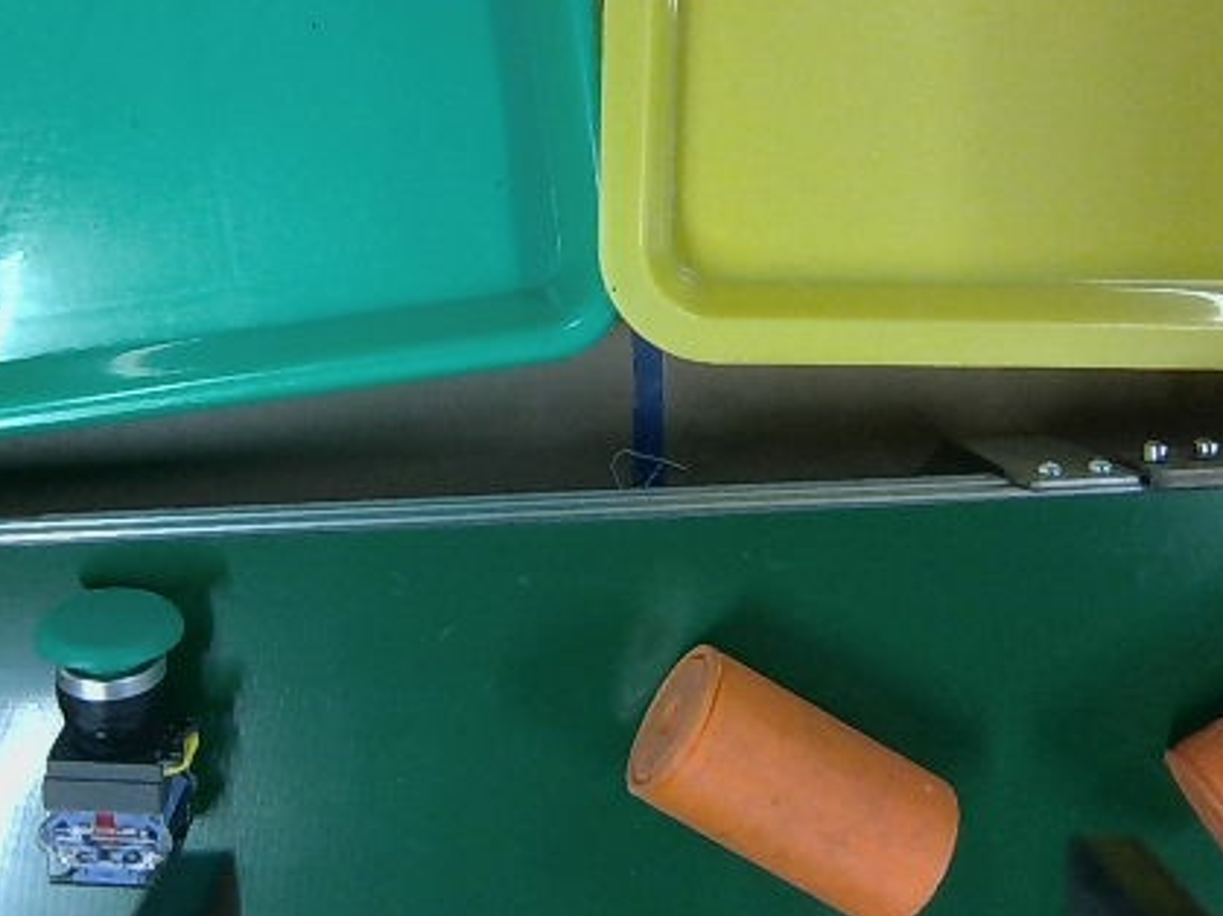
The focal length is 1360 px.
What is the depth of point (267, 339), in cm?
43.0
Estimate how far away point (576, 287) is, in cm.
42.2
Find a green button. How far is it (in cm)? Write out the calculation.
Pixel: (106, 631)
Opposite edges: (39, 631), (182, 631)
Apparent size = 182 - 39 = 143 px
Physical size ≈ 3.8 cm
Distance from the camera = focal length × physical size / apparent size = 1360 × 3.8 / 143 = 36.1 cm
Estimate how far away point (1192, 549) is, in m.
0.38
